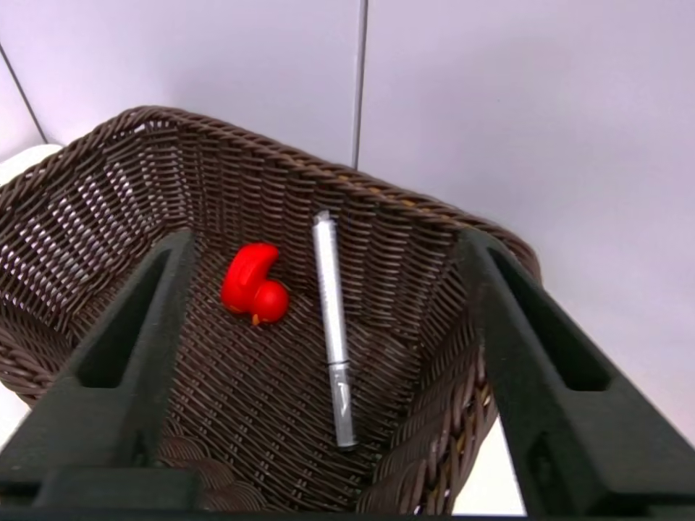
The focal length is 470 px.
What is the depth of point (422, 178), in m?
0.262
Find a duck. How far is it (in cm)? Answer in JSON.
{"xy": [253, 281], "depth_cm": 30.7}
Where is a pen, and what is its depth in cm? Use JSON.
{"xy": [333, 325], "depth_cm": 29.0}
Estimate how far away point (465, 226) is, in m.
0.249
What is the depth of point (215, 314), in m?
0.336
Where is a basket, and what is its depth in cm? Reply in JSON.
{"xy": [32, 239], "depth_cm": 30.8}
